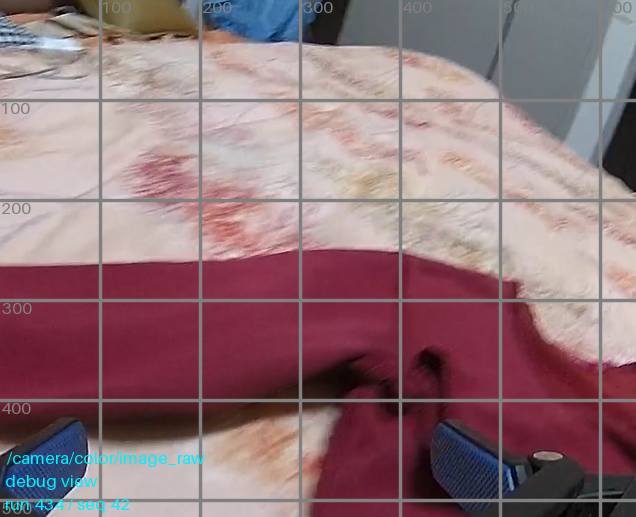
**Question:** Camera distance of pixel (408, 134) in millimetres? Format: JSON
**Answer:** {"estimate_mm": 893}

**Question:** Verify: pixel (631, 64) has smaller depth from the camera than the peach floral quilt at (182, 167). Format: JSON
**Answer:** {"estimate": false}

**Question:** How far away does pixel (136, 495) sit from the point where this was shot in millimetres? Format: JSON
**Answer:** {"estimate_mm": 189}

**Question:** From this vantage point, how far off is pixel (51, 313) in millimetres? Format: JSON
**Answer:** {"estimate_mm": 250}

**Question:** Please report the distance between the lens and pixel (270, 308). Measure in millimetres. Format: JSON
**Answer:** {"estimate_mm": 299}

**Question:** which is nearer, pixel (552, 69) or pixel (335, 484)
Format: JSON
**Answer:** {"estimate": "pixel (335, 484)"}

